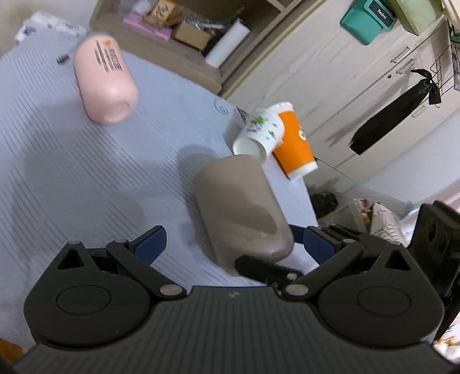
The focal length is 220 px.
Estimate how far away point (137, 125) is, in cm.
23.4
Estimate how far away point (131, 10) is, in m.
0.51
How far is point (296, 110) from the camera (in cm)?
72.4
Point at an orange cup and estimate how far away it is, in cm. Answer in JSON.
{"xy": [294, 155], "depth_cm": 37.8}
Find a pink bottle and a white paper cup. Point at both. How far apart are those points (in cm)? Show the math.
Pink bottle: pixel (109, 91), depth ≈ 16.7 cm
White paper cup: pixel (262, 134), depth ≈ 30.6 cm
Gap across the image ≈ 16.1 cm
Depth gap = 30.6 - 16.7 = 13.9 cm
Total distance = √(gap across the image² + depth gap²) = √(16.1² + 13.9²) = 21.3 cm
